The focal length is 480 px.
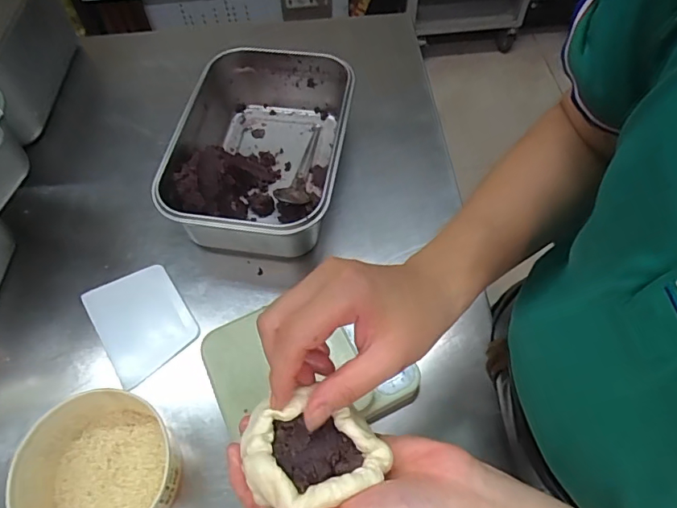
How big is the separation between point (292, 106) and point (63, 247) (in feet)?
1.22

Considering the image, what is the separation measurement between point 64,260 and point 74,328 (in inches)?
3.43

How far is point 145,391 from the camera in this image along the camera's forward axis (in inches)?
19.49

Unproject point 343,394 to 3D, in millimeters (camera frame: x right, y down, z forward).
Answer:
(2, 77, 261)

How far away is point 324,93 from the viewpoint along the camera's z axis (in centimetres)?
68.6

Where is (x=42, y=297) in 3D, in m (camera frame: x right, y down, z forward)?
(-0.359, 0.053, 0.577)

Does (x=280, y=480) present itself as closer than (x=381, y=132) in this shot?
Yes

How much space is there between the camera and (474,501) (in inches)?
9.62

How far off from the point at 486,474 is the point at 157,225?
1.638ft

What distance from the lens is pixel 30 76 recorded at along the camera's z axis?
700 millimetres

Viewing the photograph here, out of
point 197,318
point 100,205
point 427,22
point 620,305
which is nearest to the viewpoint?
point 620,305

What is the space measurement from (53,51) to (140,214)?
367 millimetres

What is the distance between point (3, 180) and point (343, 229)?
0.37 meters

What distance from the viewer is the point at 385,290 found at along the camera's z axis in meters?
0.26

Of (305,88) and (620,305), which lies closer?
(620,305)

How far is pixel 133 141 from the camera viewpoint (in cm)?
71.4

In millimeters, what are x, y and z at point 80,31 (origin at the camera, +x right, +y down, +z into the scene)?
(-1194, -1029, 2218)

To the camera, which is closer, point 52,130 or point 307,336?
point 307,336

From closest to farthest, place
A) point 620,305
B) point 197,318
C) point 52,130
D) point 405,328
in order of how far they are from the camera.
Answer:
point 620,305, point 405,328, point 197,318, point 52,130

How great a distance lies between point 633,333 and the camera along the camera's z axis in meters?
0.22

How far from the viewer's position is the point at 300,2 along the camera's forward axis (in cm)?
212.0

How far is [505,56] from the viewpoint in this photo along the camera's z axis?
2.16 m

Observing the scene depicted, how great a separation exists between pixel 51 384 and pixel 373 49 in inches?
32.62
